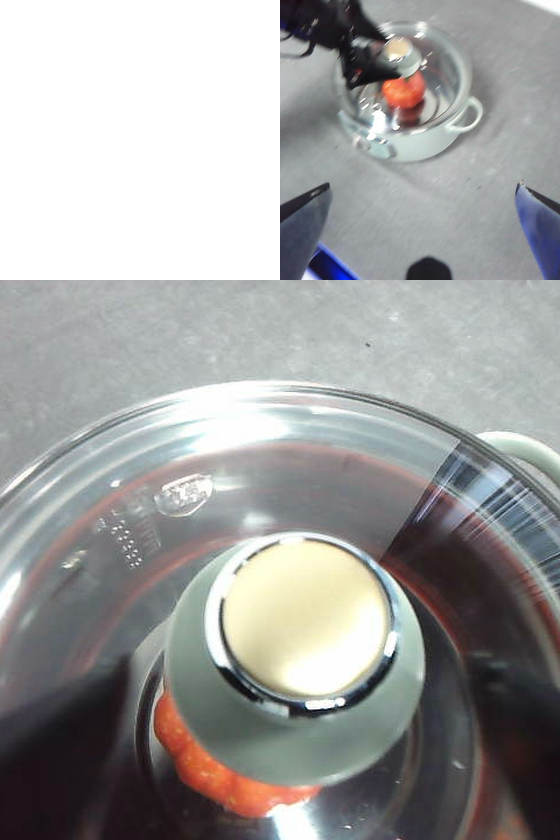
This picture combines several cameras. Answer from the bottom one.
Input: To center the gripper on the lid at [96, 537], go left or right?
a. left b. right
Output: a
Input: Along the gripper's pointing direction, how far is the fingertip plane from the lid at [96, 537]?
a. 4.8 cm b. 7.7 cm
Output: b
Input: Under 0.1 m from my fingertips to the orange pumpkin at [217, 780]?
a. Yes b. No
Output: a
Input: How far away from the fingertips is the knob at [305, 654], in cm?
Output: 1.2 cm
